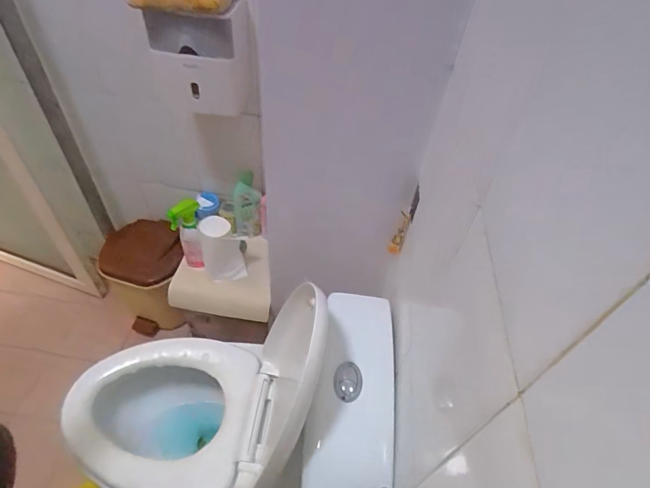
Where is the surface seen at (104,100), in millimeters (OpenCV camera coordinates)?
(-567, -369, 1029)

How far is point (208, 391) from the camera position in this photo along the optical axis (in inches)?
40.99

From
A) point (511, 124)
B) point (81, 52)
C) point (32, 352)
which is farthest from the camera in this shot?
point (32, 352)

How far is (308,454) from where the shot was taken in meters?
0.669

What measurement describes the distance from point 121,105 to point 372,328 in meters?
0.843

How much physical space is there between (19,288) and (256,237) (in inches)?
35.31

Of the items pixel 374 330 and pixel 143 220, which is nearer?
pixel 374 330

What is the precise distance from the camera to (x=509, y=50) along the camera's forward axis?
46.0cm

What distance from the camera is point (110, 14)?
0.831 m

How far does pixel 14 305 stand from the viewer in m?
1.377

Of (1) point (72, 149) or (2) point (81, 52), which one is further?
(1) point (72, 149)

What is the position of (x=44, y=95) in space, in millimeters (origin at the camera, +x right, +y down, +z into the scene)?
(-683, -361, 976)

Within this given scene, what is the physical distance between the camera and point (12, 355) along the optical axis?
4.169 feet

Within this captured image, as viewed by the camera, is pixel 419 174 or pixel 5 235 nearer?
pixel 419 174

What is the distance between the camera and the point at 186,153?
1.109 m

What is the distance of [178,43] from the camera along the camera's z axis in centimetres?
79.6

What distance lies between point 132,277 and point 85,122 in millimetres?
441

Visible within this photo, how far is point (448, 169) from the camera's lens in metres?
0.761

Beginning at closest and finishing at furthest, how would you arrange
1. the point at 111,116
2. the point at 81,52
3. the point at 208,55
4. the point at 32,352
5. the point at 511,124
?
the point at 511,124 → the point at 208,55 → the point at 81,52 → the point at 111,116 → the point at 32,352

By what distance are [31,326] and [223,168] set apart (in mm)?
884

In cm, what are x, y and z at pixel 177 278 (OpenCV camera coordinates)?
(-41.5, 9.8, 112.6)

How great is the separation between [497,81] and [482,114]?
0.277 ft

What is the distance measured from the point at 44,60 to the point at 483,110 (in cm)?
98.4
